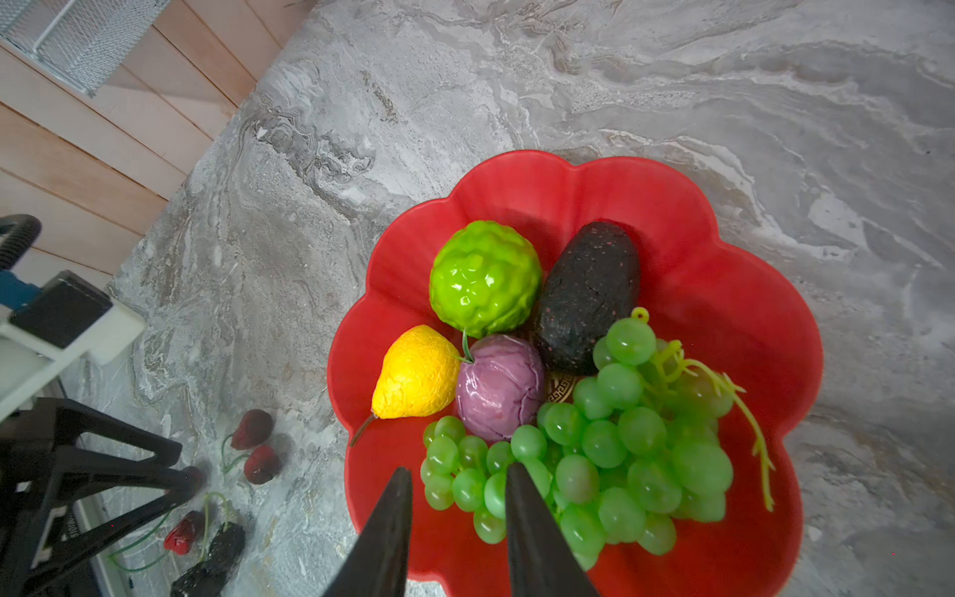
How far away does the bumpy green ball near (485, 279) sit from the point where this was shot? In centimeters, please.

18.4 centimeters.

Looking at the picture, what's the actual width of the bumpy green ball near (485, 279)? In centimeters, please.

6.3 centimeters.

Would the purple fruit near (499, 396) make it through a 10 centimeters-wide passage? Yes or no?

Yes.

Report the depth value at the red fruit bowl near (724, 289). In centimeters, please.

17.0 centimeters.

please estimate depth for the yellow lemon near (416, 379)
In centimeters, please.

19.9 centimeters.

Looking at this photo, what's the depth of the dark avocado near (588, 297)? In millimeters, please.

175 millimeters.

